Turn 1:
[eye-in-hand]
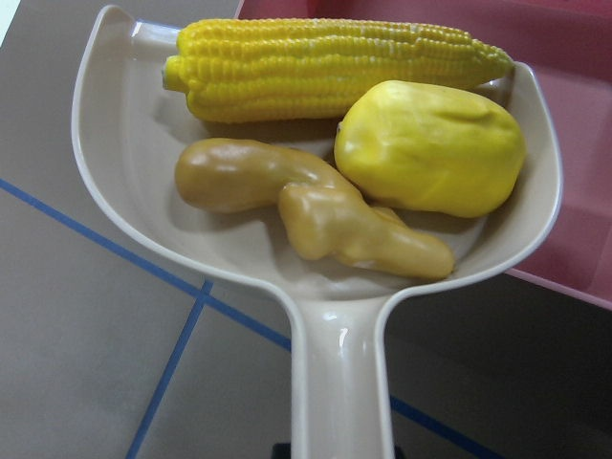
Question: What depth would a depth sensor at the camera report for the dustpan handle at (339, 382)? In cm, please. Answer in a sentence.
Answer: The dustpan handle at (339, 382) has a depth from the camera of 15.0 centimeters.

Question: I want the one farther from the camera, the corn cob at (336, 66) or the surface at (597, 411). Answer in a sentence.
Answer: As for the corn cob at (336, 66) and the surface at (597, 411), the farther away is the surface at (597, 411).

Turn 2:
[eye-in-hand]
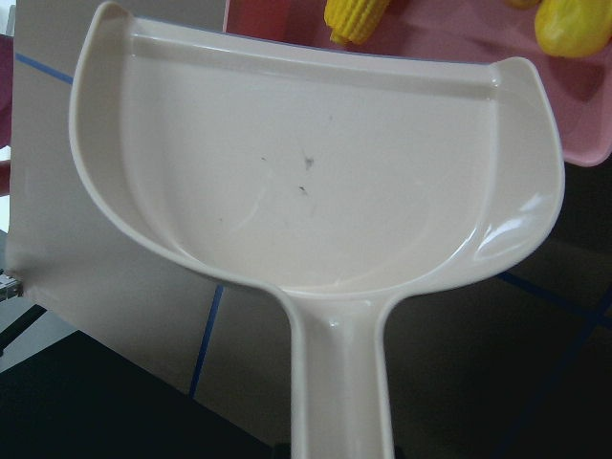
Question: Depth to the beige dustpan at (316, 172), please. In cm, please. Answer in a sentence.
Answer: Measured from the camera, the beige dustpan at (316, 172) is 23.2 centimeters away.

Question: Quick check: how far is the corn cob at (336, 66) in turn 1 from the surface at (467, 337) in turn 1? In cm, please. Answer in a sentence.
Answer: The estimated distance from the surface at (467, 337) in turn 1 to the corn cob at (336, 66) in turn 1 is 26.7 centimeters.

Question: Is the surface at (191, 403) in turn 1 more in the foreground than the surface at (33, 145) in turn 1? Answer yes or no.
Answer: Yes

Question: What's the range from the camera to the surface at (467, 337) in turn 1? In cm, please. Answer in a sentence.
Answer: Along the camera's viewing axis, the surface at (467, 337) in turn 1 is 38.1 centimeters out.

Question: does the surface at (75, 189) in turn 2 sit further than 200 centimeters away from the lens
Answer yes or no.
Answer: No

